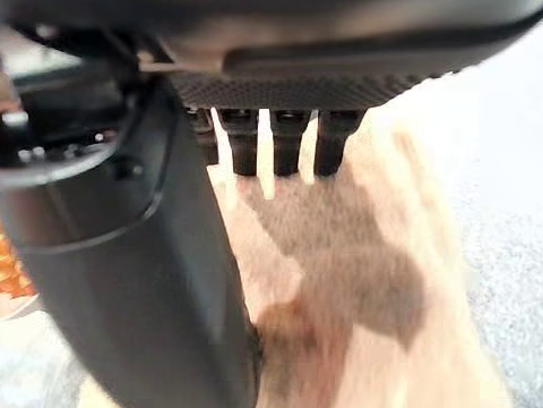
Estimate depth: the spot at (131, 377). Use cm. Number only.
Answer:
7.1
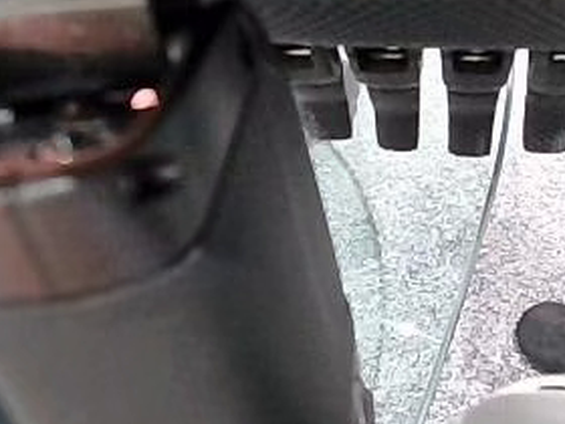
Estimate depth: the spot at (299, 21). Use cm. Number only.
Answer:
7.2
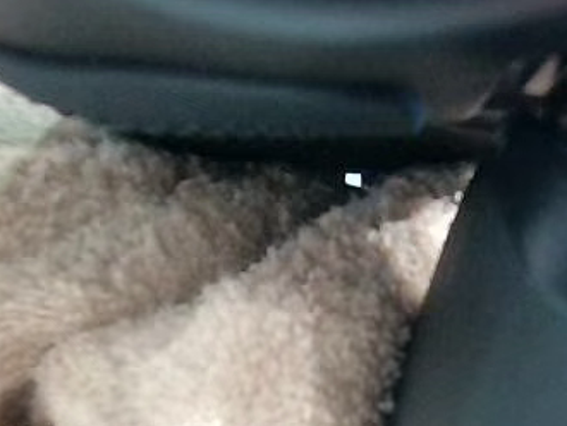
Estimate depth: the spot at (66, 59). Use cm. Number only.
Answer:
6.3
